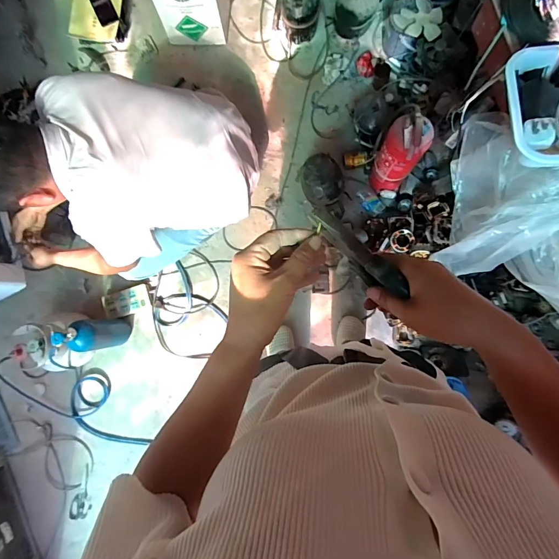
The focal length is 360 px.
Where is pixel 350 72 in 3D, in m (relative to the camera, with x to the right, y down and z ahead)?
(0.288, -0.844, 1.460)

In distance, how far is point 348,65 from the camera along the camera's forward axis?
145.8 centimetres

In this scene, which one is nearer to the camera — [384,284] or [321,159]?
[384,284]

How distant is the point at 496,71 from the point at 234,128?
0.663 meters

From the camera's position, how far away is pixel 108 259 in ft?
3.266

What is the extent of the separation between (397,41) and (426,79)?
18.0 cm

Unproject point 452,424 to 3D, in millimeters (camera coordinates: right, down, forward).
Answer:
(133, 112, 283)

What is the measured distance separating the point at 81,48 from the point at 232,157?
1.056 meters

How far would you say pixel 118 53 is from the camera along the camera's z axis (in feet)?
4.881

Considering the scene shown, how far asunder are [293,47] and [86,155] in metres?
1.080

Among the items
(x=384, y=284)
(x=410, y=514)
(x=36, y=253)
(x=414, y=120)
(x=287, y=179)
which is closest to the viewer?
(x=410, y=514)

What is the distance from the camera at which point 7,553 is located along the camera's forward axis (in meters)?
1.190

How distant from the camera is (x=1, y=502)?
124.9 cm

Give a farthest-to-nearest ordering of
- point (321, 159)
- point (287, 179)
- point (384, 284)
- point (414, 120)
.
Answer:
point (287, 179) > point (321, 159) > point (414, 120) > point (384, 284)

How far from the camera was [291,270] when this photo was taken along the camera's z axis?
1.133 feet

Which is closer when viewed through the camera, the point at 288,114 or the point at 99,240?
the point at 99,240

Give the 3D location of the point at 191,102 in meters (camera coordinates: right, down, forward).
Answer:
(-0.226, -0.456, 0.917)

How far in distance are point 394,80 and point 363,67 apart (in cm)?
13.8

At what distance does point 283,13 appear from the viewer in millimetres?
1339

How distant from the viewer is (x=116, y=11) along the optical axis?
1454 mm

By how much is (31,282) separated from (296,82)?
1.367 m

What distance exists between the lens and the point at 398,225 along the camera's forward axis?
1.339 metres

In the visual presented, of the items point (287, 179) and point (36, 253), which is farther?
point (287, 179)
